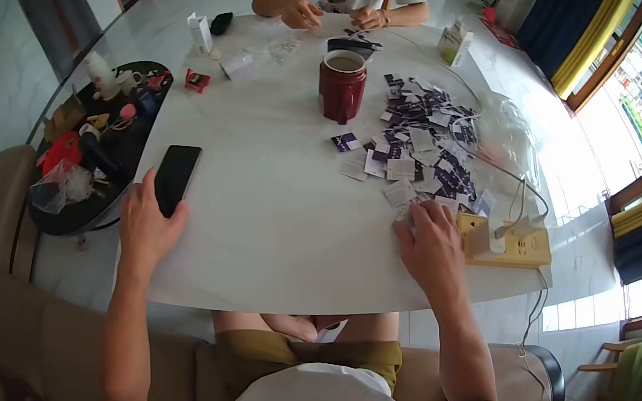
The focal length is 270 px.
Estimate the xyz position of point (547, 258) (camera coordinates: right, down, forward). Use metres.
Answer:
(0.410, 0.098, 0.356)

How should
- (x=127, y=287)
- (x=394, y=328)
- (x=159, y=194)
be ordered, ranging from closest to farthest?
(x=127, y=287) → (x=159, y=194) → (x=394, y=328)

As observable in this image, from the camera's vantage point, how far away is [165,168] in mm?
429

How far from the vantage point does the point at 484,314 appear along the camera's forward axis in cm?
107.7

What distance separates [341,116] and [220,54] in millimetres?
380

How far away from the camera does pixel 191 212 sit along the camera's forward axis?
38.7 centimetres

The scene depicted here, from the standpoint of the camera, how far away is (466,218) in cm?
37.8

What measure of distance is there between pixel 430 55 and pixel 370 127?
35.0 cm

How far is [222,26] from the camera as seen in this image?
0.634m

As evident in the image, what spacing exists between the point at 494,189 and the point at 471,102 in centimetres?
24.2

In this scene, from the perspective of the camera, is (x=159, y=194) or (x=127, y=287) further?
(x=159, y=194)

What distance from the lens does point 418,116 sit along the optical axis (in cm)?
47.0

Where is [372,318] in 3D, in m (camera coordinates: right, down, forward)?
(0.122, 0.276, 0.588)

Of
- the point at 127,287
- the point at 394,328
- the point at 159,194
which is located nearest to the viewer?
the point at 127,287

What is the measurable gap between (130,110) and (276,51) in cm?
63.7

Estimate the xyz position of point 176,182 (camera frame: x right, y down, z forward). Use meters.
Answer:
(-0.251, -0.033, 0.424)

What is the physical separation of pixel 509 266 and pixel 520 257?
0.028 meters

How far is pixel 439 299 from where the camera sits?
11.94 inches

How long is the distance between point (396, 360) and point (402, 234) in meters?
0.383

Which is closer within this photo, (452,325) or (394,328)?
(452,325)

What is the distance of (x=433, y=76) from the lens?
56.7cm

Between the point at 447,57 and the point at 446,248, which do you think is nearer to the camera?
the point at 446,248

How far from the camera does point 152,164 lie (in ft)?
1.400
